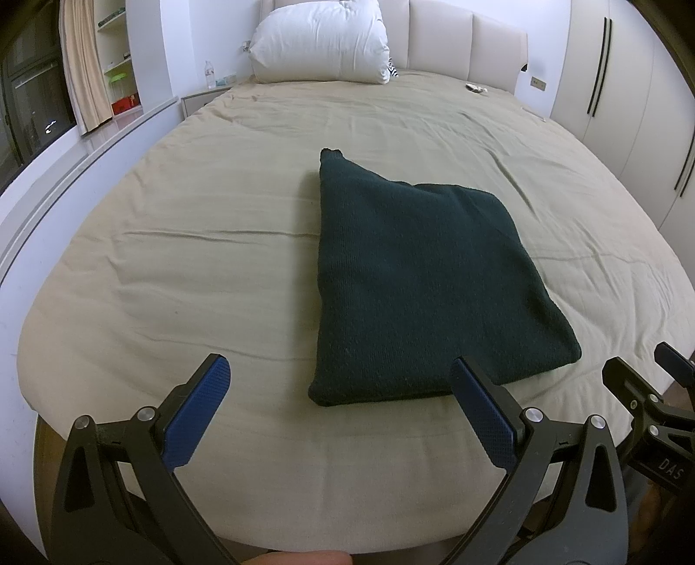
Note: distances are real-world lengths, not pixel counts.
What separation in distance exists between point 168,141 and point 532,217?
2.604 ft

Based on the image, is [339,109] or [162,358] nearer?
[162,358]

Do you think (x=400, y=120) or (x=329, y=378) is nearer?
(x=329, y=378)

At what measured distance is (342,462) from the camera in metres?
0.16

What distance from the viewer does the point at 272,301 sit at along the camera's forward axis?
0.800 feet

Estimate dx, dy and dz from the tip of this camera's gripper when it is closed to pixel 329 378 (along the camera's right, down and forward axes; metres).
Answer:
(-0.008, 0.027, 0.043)

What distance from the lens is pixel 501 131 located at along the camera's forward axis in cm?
64.1

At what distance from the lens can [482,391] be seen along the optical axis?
3.13 inches

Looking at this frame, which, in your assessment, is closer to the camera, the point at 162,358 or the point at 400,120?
the point at 162,358

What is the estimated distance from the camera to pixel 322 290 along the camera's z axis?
21.6cm

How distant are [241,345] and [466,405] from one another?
0.597 ft

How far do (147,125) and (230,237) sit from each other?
1.52 m

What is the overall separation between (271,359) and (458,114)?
0.89m

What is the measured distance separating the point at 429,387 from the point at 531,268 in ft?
0.58

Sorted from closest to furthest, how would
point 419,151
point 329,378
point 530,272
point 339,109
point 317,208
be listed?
point 329,378
point 530,272
point 317,208
point 419,151
point 339,109

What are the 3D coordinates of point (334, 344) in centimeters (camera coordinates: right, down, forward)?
(-0.5, 4.1, 18.5)

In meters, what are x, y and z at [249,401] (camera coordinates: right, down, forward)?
(-0.070, 0.088, 0.186)

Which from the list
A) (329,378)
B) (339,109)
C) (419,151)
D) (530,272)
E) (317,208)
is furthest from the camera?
(339,109)

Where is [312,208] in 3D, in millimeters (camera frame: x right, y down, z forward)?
(-37, -97, 331)

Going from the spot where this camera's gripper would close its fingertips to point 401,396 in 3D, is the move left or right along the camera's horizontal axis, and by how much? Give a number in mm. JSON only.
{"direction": "right", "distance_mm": 45}

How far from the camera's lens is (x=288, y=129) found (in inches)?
20.13

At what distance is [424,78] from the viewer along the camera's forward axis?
1185 millimetres

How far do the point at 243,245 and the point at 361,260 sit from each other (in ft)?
0.46

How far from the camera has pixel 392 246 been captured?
24.0 cm

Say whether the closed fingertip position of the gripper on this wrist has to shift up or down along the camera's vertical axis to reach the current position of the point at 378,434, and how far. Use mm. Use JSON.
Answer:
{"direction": "down", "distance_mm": 73}

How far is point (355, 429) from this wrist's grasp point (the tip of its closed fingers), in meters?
0.09

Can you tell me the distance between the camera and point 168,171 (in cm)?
40.1
